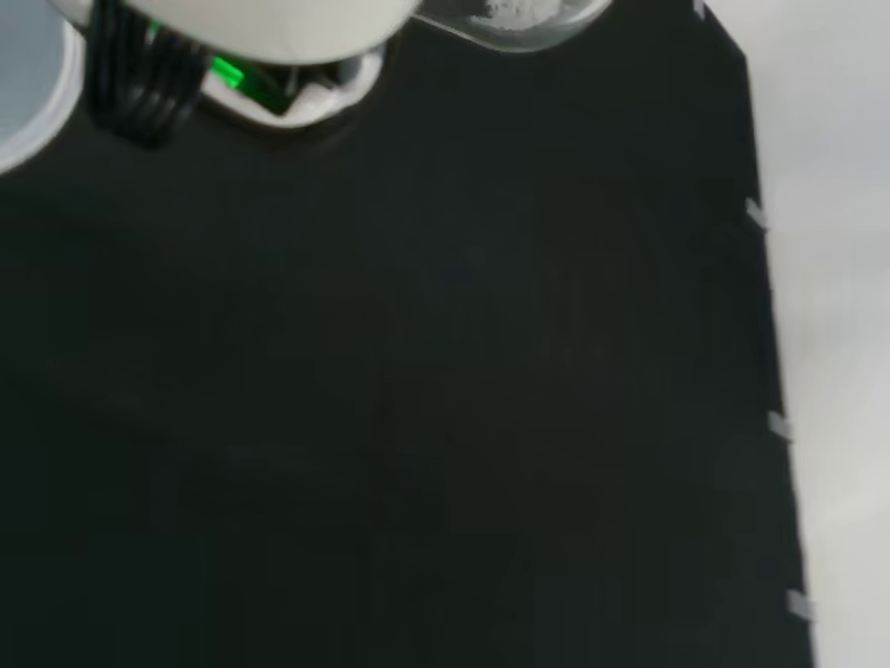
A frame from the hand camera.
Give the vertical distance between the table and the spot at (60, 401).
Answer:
0.0 inches
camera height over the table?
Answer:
12.7 inches
